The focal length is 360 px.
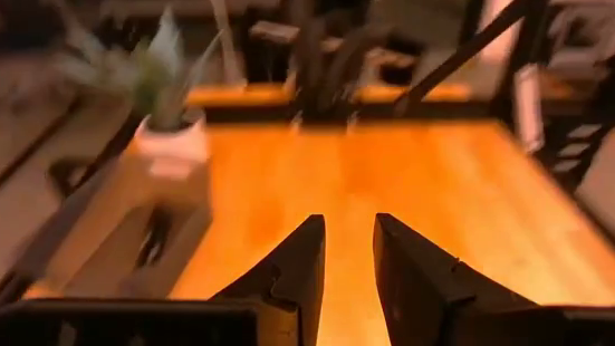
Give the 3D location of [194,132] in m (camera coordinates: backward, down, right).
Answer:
(-0.558, -0.063, -0.173)

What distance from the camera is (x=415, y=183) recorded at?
559 mm

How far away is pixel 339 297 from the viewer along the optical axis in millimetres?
402

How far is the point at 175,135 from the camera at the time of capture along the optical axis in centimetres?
53.8

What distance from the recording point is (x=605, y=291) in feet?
1.313

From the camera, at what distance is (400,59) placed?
1.242 feet

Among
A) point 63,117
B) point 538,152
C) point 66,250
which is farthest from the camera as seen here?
point 63,117

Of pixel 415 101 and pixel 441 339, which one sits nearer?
pixel 441 339

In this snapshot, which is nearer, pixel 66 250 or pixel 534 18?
pixel 66 250

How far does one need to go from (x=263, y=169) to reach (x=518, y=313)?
562mm

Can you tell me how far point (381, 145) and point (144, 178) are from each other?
39.0 cm

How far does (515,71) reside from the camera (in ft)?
2.145

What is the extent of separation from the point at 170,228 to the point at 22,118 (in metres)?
2.667

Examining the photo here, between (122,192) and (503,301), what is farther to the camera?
(122,192)

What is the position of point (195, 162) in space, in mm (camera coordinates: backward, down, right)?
(-487, -14, -149)

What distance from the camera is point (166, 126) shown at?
0.553 m

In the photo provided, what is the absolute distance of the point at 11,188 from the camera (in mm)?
1885

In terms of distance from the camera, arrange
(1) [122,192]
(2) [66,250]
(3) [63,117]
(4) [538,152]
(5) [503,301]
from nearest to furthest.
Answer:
(5) [503,301], (2) [66,250], (1) [122,192], (4) [538,152], (3) [63,117]

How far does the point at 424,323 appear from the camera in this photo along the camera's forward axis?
0.067 meters

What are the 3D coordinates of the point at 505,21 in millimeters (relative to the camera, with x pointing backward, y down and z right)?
(-602, -260, 339)

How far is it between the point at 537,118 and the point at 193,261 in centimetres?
62.4

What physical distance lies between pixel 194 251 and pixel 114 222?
0.127 meters

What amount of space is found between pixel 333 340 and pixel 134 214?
320 mm
